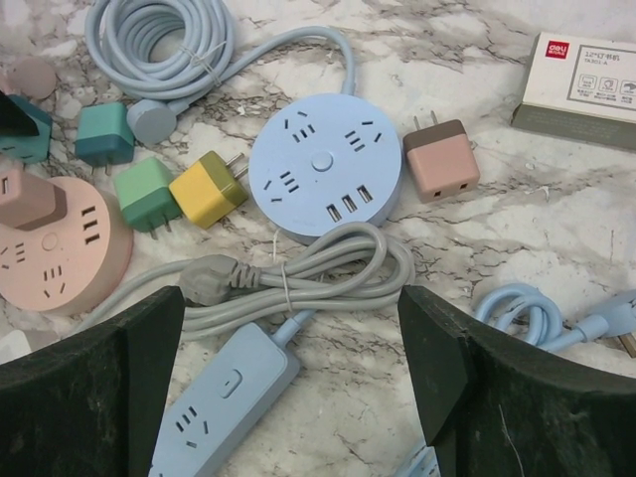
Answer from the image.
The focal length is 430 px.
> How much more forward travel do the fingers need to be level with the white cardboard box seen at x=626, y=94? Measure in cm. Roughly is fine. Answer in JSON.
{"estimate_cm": 15}
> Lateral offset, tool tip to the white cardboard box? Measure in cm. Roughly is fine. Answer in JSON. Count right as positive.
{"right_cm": 20}
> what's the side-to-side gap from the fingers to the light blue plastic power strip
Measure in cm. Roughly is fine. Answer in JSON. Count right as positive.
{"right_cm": -4}
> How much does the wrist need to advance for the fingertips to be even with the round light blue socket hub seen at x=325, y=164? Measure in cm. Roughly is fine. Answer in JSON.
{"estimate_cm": 15}
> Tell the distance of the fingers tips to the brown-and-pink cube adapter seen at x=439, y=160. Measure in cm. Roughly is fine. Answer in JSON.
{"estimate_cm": 18}
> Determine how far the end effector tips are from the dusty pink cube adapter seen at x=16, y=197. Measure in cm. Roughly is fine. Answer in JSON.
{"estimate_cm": 25}
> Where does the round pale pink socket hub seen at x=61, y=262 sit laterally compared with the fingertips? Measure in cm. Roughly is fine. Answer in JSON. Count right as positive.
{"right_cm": -18}
